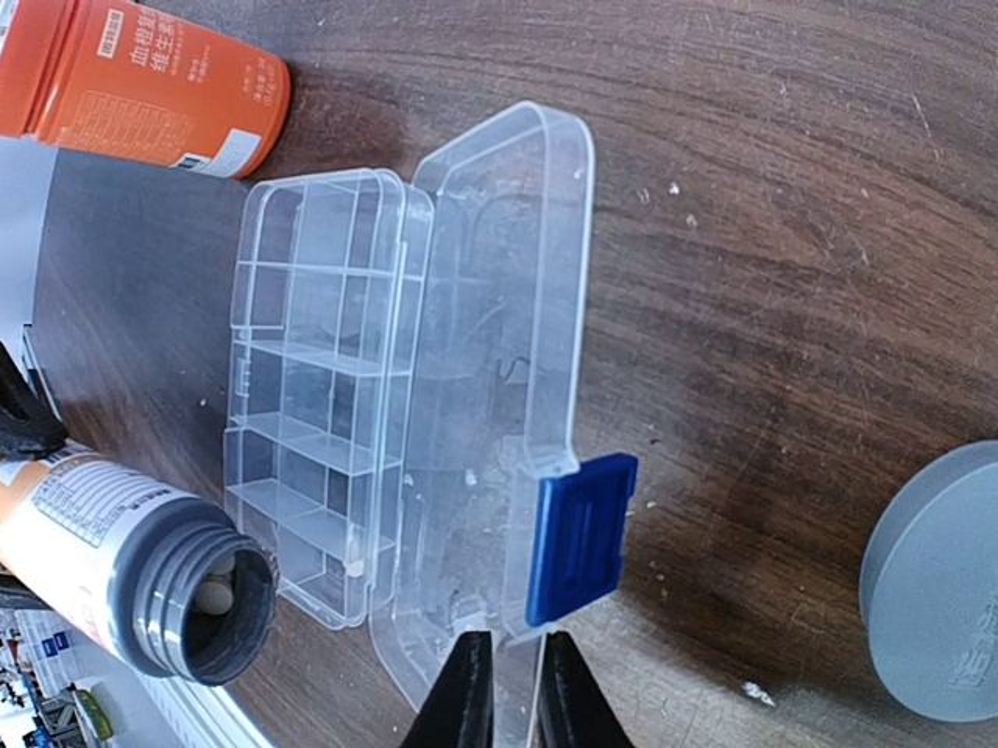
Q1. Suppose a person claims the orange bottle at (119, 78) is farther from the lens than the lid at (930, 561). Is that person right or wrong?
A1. Right

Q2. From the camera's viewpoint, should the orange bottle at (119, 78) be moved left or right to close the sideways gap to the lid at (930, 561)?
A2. Right

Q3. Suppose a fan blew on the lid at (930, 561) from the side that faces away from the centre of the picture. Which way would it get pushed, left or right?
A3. Left

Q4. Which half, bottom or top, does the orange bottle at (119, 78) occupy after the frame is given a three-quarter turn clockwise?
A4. Bottom

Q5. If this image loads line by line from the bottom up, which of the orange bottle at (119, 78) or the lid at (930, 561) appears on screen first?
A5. The lid

